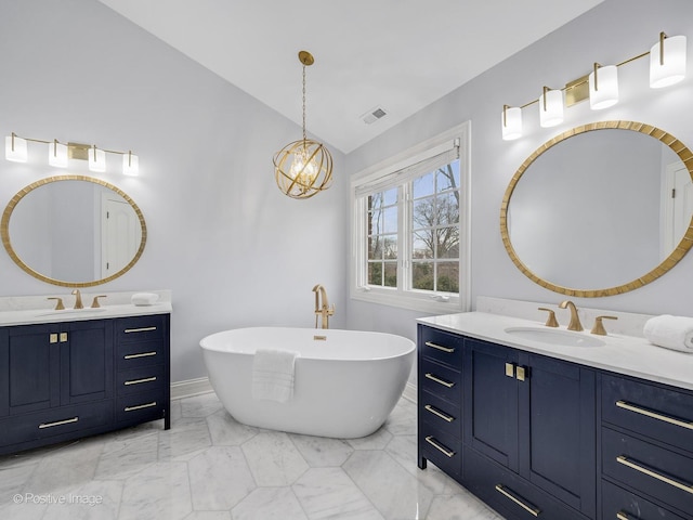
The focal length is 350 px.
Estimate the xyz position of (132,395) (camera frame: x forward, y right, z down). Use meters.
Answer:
(2.40, -1.49, 0.94)

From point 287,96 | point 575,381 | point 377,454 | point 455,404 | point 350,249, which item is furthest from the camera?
point 350,249

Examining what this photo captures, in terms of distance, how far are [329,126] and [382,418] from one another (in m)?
2.70

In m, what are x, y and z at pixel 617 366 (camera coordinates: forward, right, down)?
(1.17, 0.92, 0.36)

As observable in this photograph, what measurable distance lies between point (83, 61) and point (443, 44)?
8.87 feet

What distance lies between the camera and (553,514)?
1370mm

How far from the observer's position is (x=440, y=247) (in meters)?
2.81

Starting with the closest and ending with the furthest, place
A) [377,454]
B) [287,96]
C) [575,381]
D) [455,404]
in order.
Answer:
[575,381] → [455,404] → [377,454] → [287,96]

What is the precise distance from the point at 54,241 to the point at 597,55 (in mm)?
3645

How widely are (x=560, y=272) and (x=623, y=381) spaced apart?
826 millimetres

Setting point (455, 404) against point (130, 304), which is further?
point (130, 304)

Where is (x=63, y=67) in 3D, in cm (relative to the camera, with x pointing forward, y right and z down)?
(261, -214, -145)

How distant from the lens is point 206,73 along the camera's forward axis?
10.3 feet

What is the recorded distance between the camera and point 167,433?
243 cm

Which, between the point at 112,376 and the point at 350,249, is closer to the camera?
the point at 112,376

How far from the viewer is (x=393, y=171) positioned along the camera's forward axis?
3125mm

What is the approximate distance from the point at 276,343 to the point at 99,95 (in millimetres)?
2475

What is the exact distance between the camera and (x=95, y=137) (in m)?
2.72

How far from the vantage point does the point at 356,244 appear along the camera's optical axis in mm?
3744

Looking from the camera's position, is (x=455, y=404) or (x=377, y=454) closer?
(x=455, y=404)

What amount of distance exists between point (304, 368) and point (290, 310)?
4.56 feet

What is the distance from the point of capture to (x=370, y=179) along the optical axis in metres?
3.43

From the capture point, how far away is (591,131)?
5.74ft
